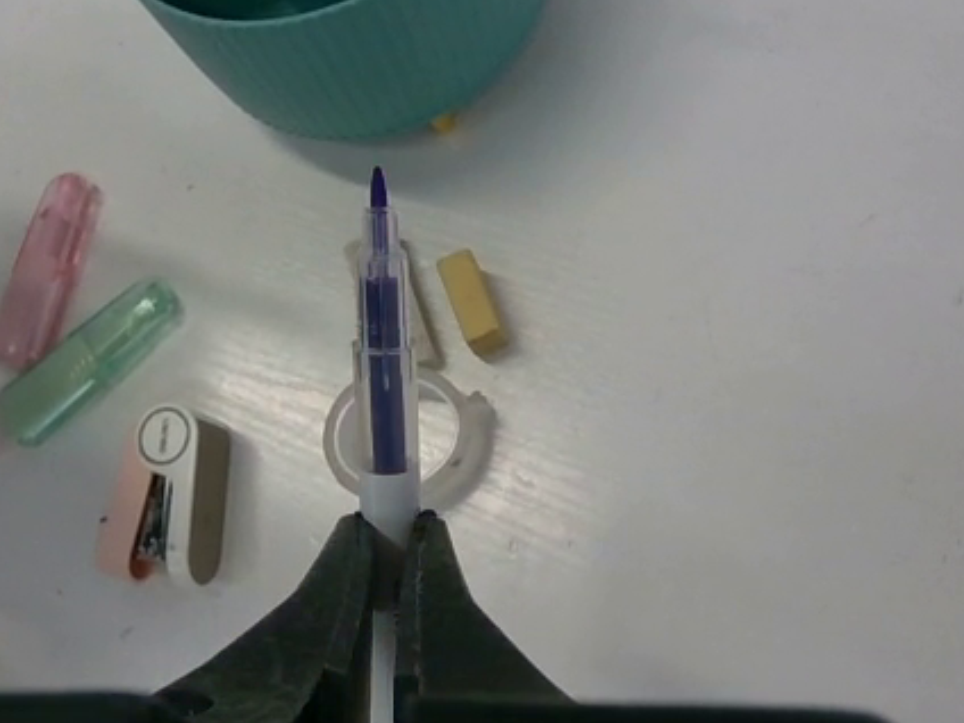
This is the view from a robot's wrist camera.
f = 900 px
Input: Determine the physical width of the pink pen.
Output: 27 mm
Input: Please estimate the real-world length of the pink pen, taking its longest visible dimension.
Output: 85 mm
